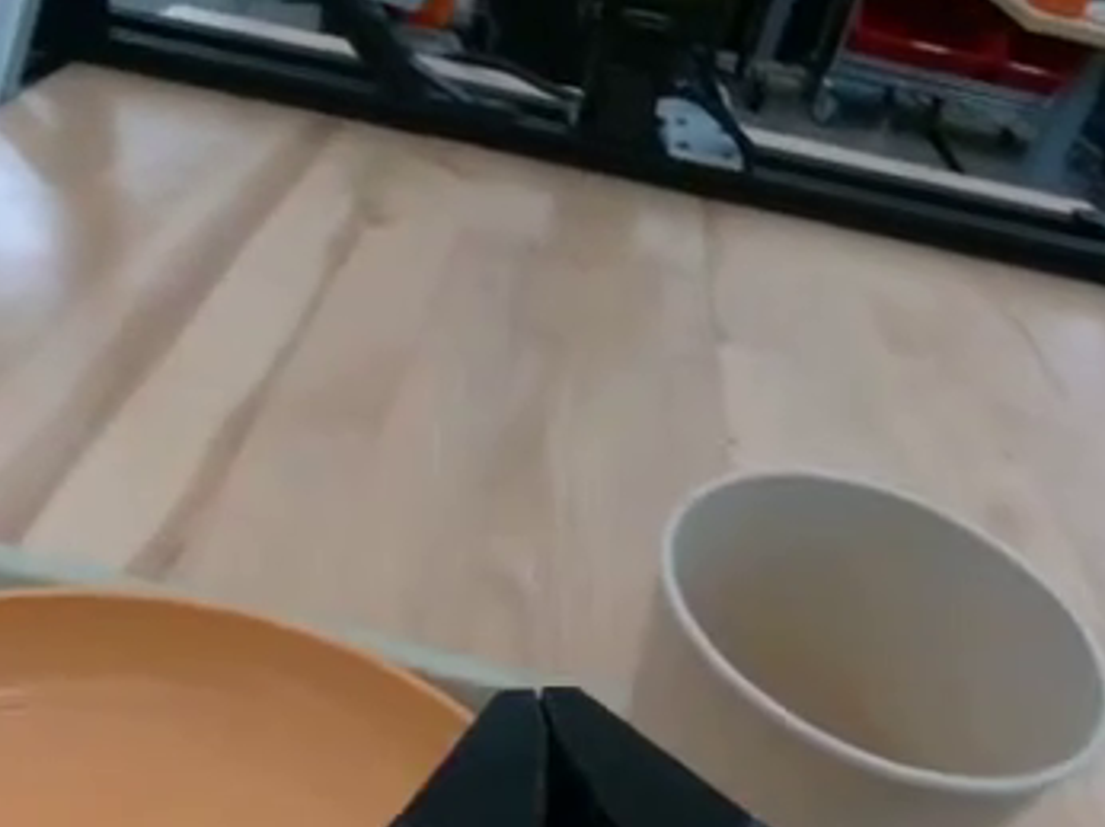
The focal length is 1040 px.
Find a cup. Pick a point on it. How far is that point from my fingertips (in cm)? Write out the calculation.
Where the fingertips would meet: pixel (527, 728), depth: about 10.9 cm
Cup: pixel (870, 678), depth: about 21.7 cm
Forward = object depth - fingertip depth = 21.7 - 10.9 = 10.8 cm
Right of the fingertips: about 8.3 cm
Down from the fingertips: about 0.8 cm
Straight-line distance = sqrt(forward^2 + right^2 + down^2) = sqrt(10.8^2 + 8.3^2 + 0.8^2) = 13.6 cm
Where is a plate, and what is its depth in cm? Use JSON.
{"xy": [39, 764], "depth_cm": 24.7}
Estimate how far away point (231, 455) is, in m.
0.37
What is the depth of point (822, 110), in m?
3.44
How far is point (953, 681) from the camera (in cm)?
20.9
